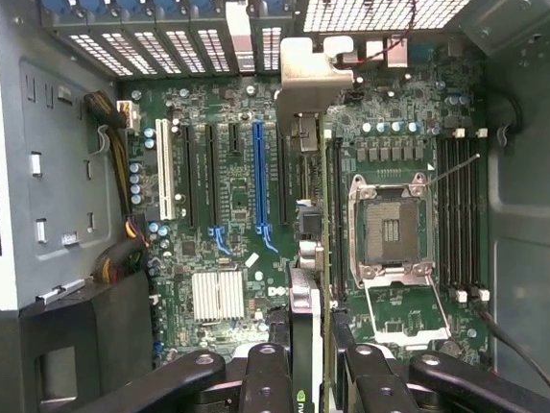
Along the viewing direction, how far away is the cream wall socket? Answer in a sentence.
I can't answer that: there isn't a cream wall socket in the photo.

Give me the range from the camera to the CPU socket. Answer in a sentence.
Looking through the camera, the CPU socket is about 336mm away.

